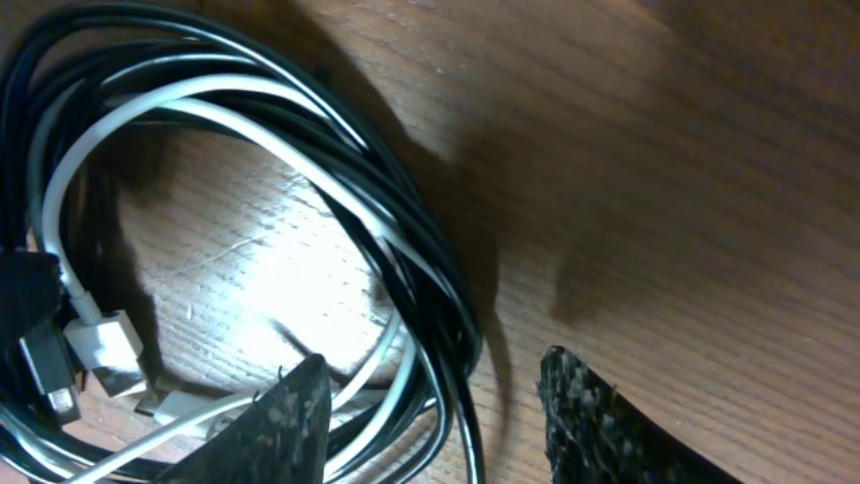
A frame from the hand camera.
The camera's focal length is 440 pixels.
Prompt: With the camera at the origin and axes x right, y down, z forward, what are the coordinates of the plug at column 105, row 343 in millimetres?
Response: -85, 28, 115

Prompt: pos of the wood grain relative to cam, x right, y down, z forward, in millimetres
Response: 43, -24, 95

